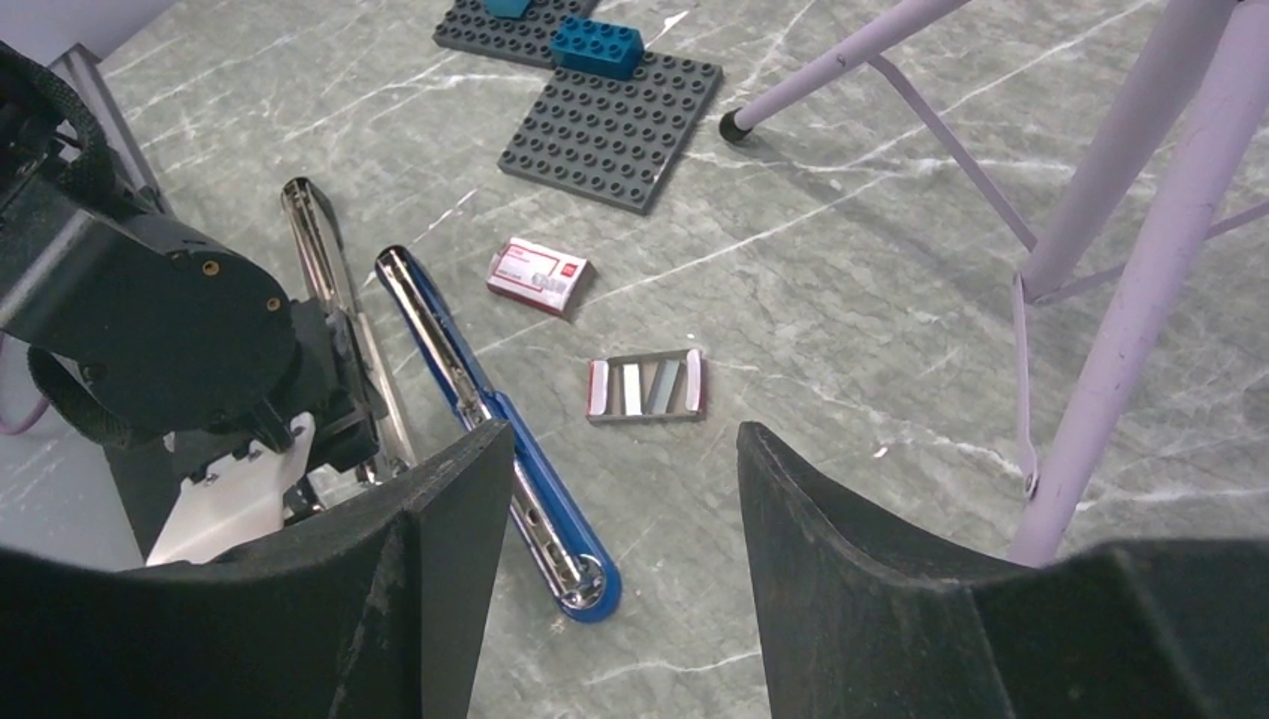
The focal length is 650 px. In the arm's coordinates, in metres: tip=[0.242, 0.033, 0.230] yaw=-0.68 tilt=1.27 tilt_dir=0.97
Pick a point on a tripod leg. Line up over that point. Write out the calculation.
Tripod leg: pixel (1230, 101)
Going straight down, the gripper lands at: (738, 546)
Offset right in the picture ~ 0.143 m
Offset up in the picture ~ 0.070 m
Picture right, in the arm's axes = (cos(yaw), sin(yaw)) = (cos(-0.68), sin(-0.68)) = (0.778, -0.629)
Picture up, in the arm's axes = (-sin(yaw), cos(yaw)) = (0.629, 0.778)
Move = offset right * picture right + offset up * picture up = 0.143 * (0.778, -0.629) + 0.070 * (0.629, 0.778) = (0.155, -0.035) m
Goal = tip + move = (0.242, 0.033) + (0.155, -0.035) = (0.397, -0.002) m
Distance to move = sqrt(0.155**2 + (-0.035)**2) = 0.159 m
Lined up already (within 0.02 m)? 0.159 >= 0.02, so no
